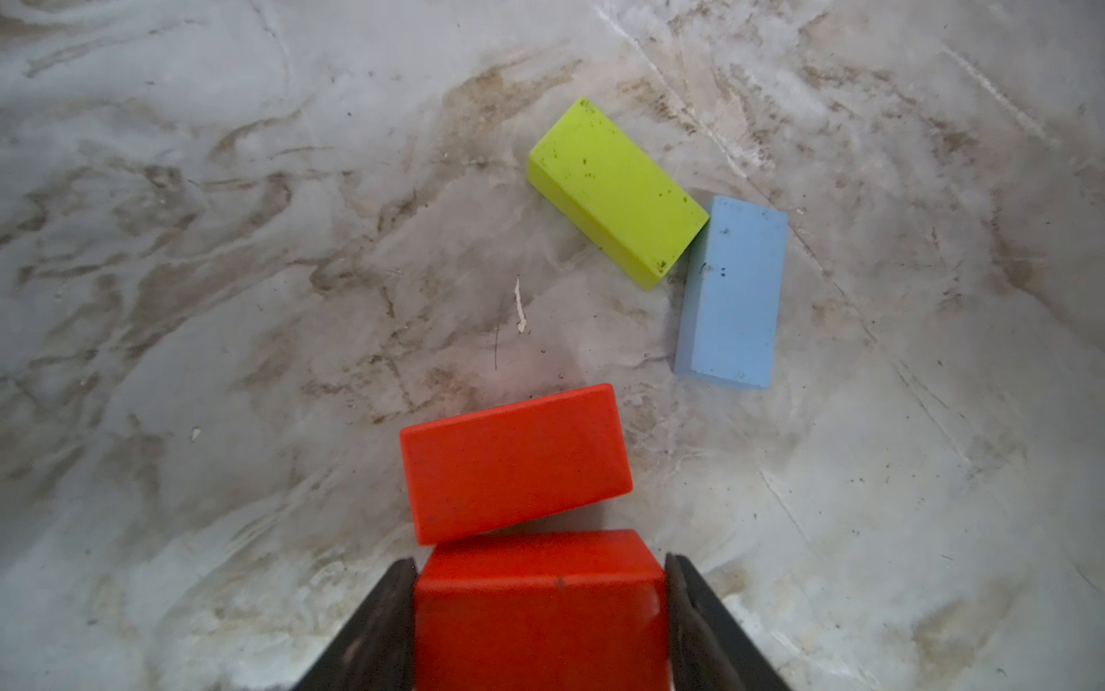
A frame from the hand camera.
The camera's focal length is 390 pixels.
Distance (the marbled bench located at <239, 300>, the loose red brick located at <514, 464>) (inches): 4
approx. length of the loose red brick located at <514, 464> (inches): 2
